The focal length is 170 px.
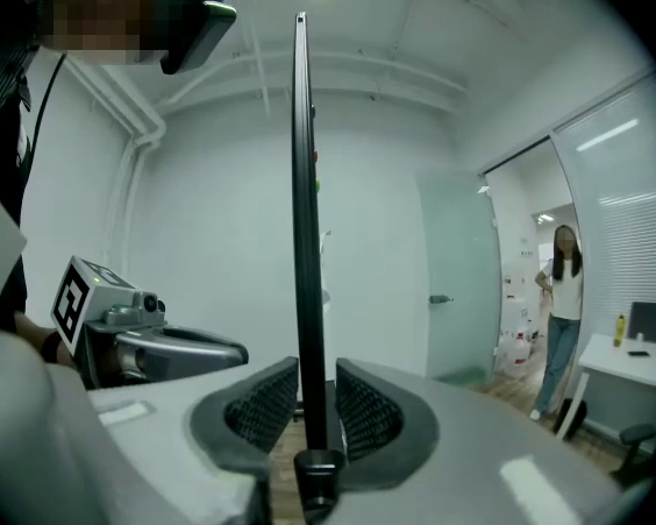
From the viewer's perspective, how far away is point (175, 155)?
1.410m

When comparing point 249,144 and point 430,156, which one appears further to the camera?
point 430,156

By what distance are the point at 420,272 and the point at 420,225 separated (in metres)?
0.476

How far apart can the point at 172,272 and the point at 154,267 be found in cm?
25.8

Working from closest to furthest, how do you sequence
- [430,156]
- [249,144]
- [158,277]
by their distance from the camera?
[158,277], [249,144], [430,156]

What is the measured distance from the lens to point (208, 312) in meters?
1.360

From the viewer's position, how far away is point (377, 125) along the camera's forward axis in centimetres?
175.5

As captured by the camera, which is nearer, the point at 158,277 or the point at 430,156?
the point at 158,277

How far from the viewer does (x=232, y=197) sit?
1473mm

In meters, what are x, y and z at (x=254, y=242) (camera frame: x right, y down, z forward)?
(-0.650, -0.180, 1.471)

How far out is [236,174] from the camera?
1.496 meters

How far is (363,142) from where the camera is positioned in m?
1.707

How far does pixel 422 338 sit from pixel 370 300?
70.0 cm

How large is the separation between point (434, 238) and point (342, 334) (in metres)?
1.305

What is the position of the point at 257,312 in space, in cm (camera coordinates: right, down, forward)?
(-61.4, 43.7, 142.8)

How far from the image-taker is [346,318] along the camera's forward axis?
152.0cm

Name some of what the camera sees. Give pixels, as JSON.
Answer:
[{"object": "glass door", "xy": [454, 278]}, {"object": "whiteboard", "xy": [305, 206]}, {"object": "white desk", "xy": [640, 366]}]

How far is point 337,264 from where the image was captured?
155.3cm
